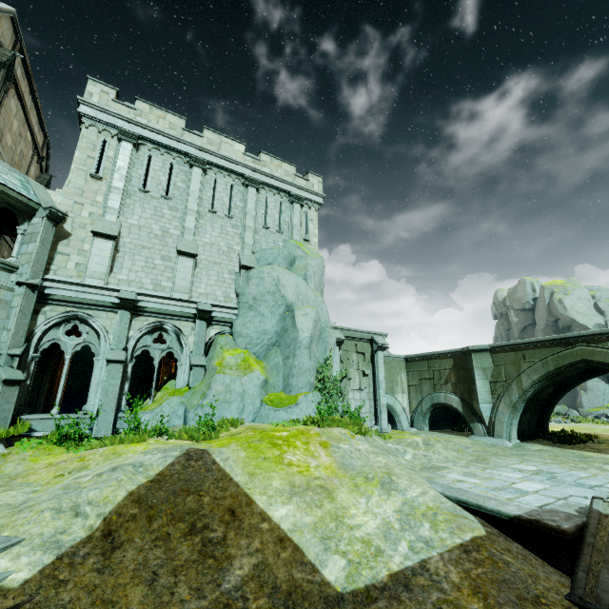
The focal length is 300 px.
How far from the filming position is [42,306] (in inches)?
466

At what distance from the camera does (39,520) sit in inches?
196

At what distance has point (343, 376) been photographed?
18.0 metres

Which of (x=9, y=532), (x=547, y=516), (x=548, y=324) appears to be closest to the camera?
(x=9, y=532)

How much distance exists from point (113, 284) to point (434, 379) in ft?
60.2

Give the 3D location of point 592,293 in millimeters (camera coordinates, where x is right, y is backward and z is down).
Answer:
(37931, -40125, -1442)

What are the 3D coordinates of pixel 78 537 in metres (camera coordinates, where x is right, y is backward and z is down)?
(-3.61, -4.86, 3.71)

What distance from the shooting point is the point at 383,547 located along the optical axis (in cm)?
559

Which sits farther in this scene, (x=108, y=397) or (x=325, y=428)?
(x=108, y=397)

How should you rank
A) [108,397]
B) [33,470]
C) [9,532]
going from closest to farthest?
[9,532]
[33,470]
[108,397]

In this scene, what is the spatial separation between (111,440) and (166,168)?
43.2 feet

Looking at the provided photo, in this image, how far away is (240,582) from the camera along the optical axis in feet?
15.5

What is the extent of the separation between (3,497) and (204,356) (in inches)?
315

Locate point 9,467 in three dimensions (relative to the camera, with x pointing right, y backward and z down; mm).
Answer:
(-8316, -8570, 4593)

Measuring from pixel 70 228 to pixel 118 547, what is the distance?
13.0 metres

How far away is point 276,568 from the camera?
5.04m

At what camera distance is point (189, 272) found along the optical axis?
14750 mm

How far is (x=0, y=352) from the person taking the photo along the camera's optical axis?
10.4m

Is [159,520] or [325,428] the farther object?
[325,428]

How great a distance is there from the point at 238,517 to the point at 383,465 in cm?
469

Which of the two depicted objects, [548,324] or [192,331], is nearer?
[192,331]

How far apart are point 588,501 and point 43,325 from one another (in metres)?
17.6

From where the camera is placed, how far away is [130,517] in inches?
212
